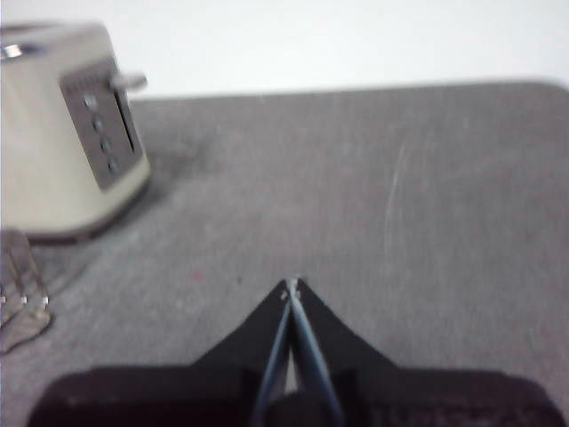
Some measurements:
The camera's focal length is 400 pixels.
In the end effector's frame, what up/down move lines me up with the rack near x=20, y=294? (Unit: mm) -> down by 108
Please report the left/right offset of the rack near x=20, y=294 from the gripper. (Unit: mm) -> left by 220
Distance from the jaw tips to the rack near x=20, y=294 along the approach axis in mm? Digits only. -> 176
